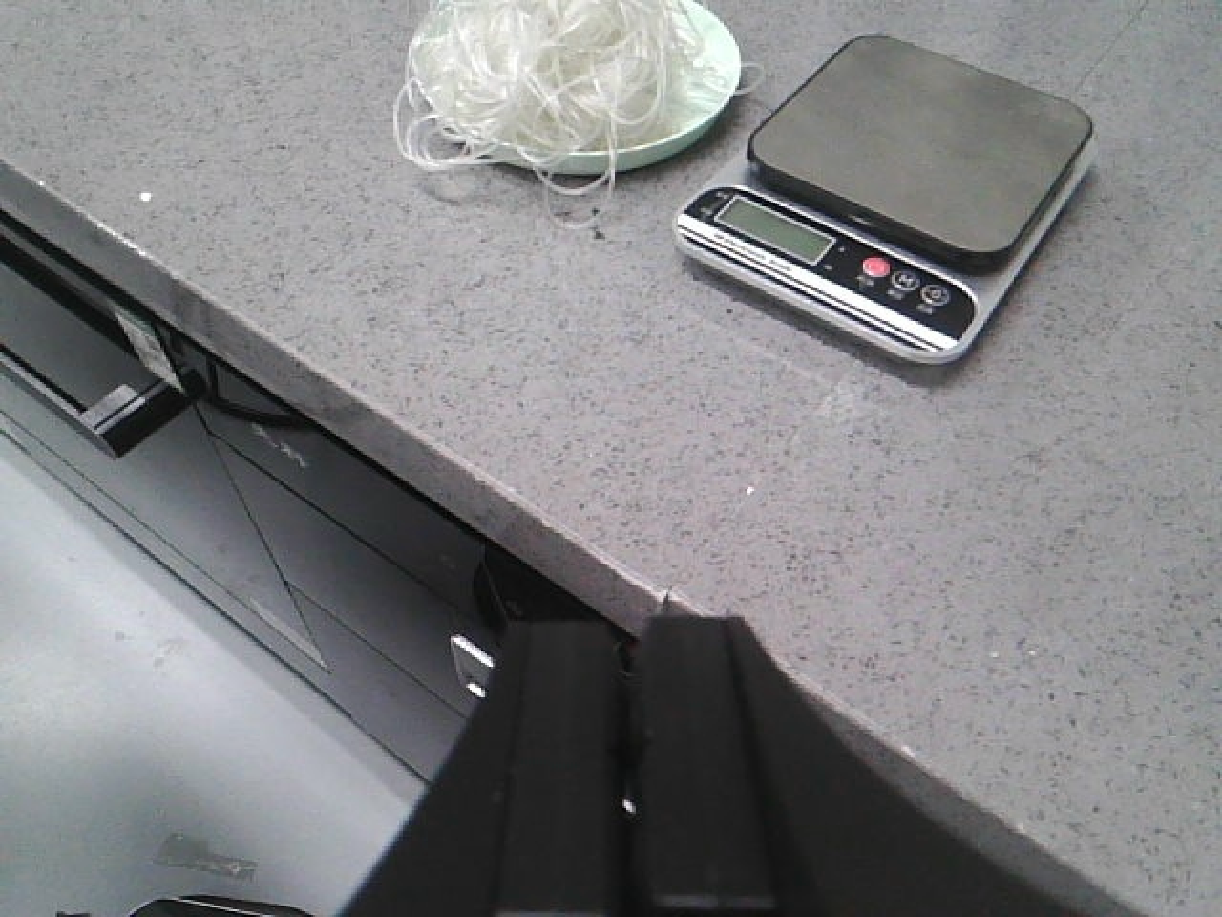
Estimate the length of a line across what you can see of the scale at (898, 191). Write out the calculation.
True size ≈ 14.1 cm
Edges: (767, 120), (1028, 257)
Size in the image = √((1028 − 767)² + (257 − 120)²) = 295 px
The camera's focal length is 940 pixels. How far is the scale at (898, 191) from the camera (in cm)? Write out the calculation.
Depth = focal length × true size ÷ size in the image = 940 × 14.1 ÷ 295 = 44.9 cm
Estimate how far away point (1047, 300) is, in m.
0.451
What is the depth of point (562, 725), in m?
0.092
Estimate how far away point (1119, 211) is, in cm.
49.4
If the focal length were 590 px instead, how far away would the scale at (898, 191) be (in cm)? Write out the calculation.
Depth = focal length × true size ÷ size in the image = 590 × 14.1 ÷ 295 = 28.2 cm
